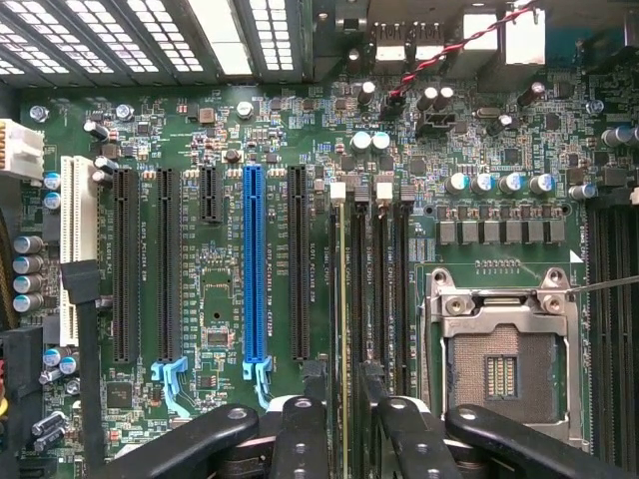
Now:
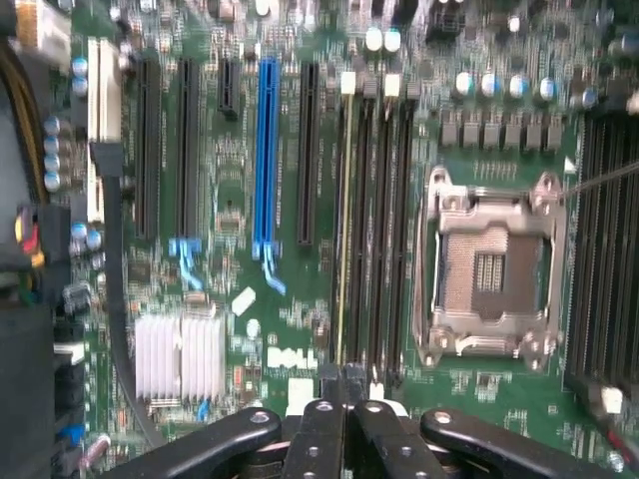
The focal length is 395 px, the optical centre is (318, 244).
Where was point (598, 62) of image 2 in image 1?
[593, 151]
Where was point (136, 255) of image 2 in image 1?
[116, 378]
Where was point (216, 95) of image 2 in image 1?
[198, 202]
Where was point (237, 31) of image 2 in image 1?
[218, 135]
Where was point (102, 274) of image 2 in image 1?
[78, 401]
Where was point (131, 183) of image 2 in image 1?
[108, 301]
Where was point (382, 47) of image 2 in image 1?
[371, 145]
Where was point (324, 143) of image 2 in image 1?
[316, 247]
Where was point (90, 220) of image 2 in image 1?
[63, 344]
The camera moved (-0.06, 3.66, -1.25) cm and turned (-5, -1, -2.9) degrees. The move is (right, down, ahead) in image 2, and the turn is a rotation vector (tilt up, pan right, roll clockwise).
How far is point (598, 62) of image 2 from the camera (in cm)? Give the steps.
Match in image 1: (593, 151)
Lens distortion: small
Corrected for the turn = (593, 151) rotated by (5, 1, 2.9) degrees = (615, 127)
Shift in y = 127 - 62 = 65 px
Pixels from centre = 127 - 244 = -117 px
Depth = (focal length · move down - pixels from centre · move ahead) / shift = (395 · 3.66 - (-117) · (-1.25)) / 65 = (1445.7 - 146.25) / 65 = 1299.45 / 65 = 20.0 cm
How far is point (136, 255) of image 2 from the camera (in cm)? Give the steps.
Match in image 1: (116, 378)
Lens distortion: small
Corrected for the turn = (116, 378) rotated by (5, 1, 2.9) degrees = (124, 330)
Shift in y = 330 - 255 = 75 px
Pixels from centre = 330 - 244 = 86 px
Depth = (focal length · move down - pixels from centre · move ahead) / shift = (395 · 3.66 - 86 · (-1.25)) / 75 = (1445.7 - (-107.5)) / 75 = 1553.2 / 75 = 20.7 cm
